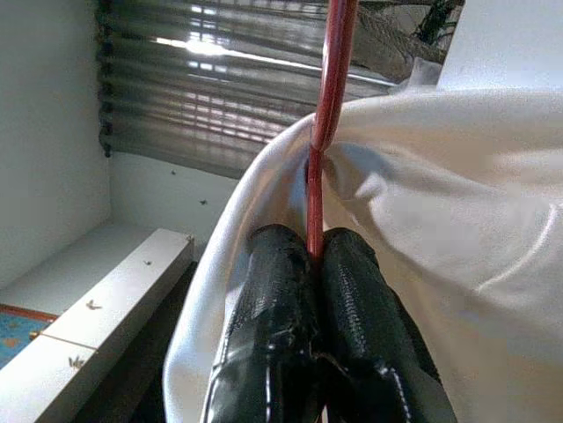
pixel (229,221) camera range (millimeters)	96
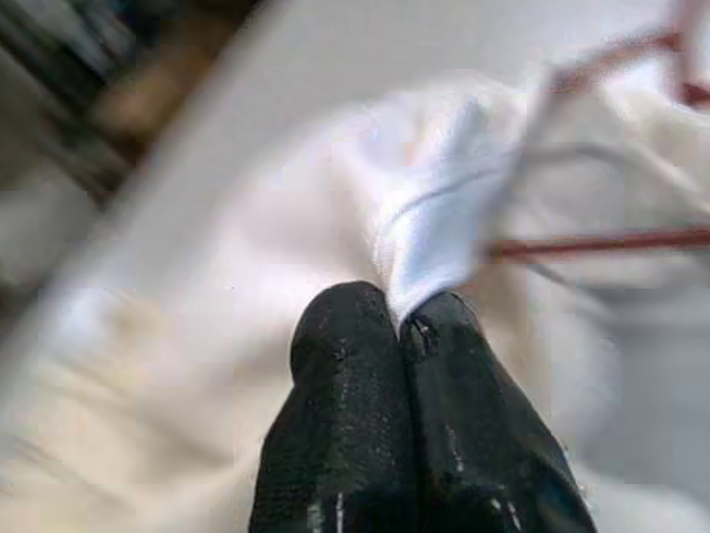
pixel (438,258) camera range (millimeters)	91
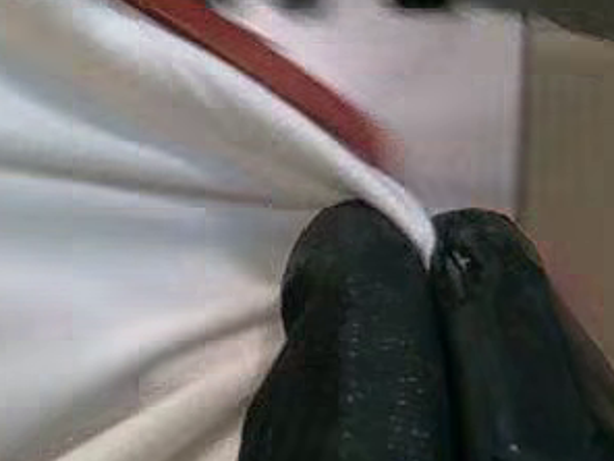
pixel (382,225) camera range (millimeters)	85
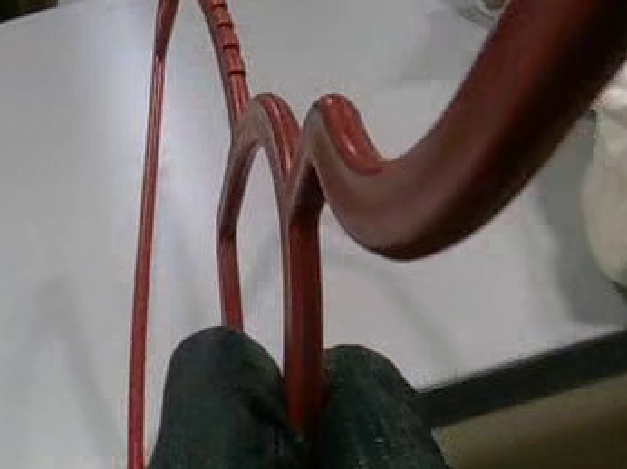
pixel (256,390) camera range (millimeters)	72
